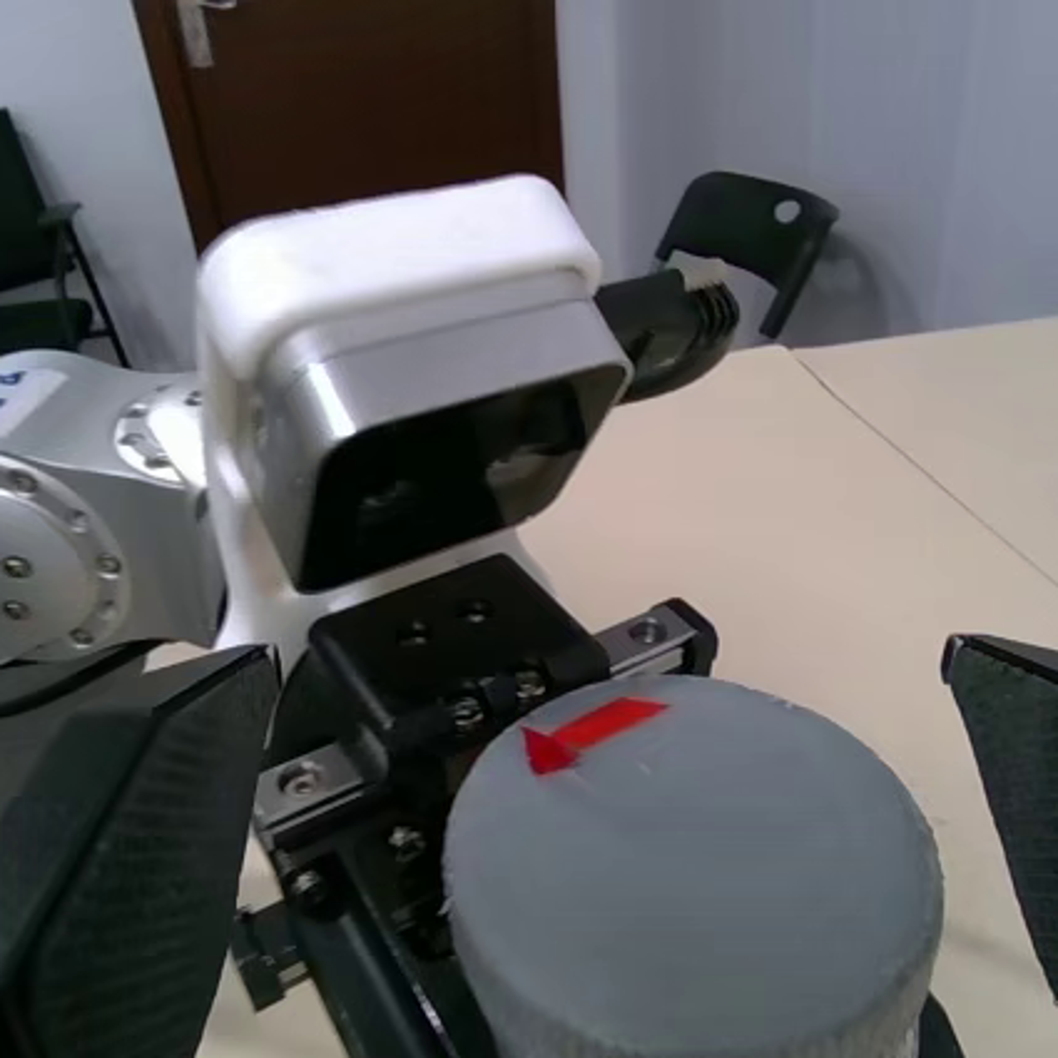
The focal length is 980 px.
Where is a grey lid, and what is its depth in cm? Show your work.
Position in the image: (695, 914)
Endpoints: (451, 896), (939, 896)
Span in pixels = 939 − 451 = 488 px
True span ≈ 4.2 cm
Depth = focal length × true span ÷ span in pixels = 980 × 4.2 ÷ 488 = 8.4 cm
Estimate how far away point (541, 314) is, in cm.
11.2
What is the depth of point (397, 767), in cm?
12.9
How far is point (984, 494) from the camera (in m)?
0.487
